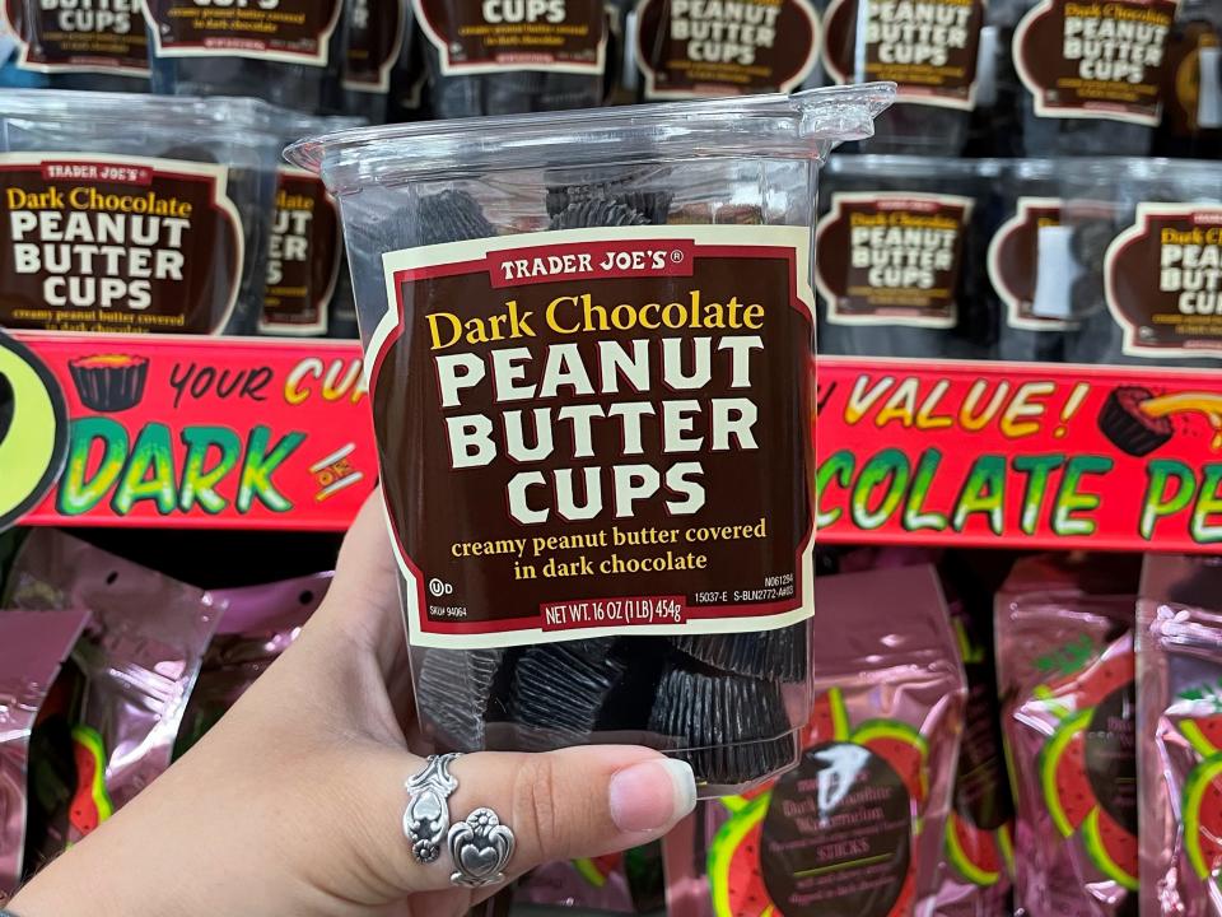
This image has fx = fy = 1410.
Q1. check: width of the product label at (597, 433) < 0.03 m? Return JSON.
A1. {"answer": false}

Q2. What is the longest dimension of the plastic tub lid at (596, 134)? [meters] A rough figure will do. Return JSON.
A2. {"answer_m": 0.12}

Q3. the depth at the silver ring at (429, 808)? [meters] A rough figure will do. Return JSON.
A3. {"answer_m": 0.27}

